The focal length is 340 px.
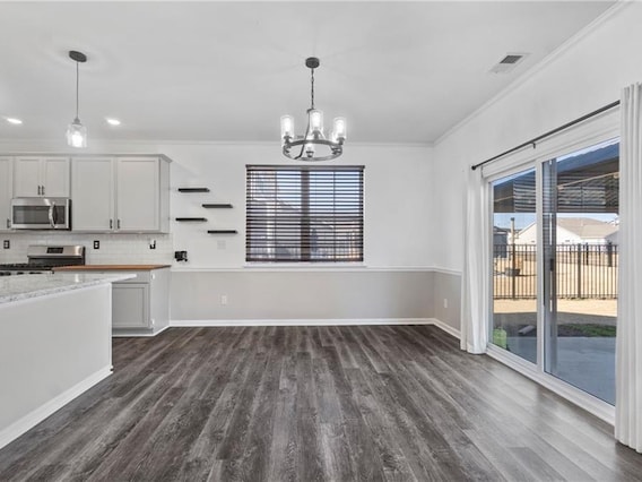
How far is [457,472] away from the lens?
181 centimetres

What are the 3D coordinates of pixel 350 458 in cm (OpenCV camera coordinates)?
(16, 122, 190)

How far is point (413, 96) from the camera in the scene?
3.59 metres

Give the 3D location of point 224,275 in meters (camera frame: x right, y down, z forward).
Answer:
(-1.45, 0.52, 4.98)

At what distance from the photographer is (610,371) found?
2.55 meters

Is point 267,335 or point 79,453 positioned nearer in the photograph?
point 79,453

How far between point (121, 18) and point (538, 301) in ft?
13.1

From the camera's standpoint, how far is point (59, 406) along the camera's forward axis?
241 centimetres

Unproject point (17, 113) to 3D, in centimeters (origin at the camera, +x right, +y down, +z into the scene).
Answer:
(-358, -150, 383)

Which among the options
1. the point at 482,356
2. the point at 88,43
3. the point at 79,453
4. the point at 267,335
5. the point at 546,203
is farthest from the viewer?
the point at 267,335

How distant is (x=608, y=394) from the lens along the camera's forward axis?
8.18ft

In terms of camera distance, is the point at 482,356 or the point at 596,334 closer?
the point at 596,334

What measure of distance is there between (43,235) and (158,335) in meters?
2.30

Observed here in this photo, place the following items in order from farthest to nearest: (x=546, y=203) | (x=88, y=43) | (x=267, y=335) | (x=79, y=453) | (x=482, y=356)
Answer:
(x=267, y=335), (x=482, y=356), (x=546, y=203), (x=88, y=43), (x=79, y=453)

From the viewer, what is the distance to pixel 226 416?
92.2 inches

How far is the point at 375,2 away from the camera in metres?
2.18

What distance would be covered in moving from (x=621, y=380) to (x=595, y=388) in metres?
0.61

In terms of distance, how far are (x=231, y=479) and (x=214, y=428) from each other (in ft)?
1.77

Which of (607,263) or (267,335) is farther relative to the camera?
(267,335)

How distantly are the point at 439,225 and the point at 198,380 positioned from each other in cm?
391

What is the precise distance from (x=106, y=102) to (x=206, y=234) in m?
2.09

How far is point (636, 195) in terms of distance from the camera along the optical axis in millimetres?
2042

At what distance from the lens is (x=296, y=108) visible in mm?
3775
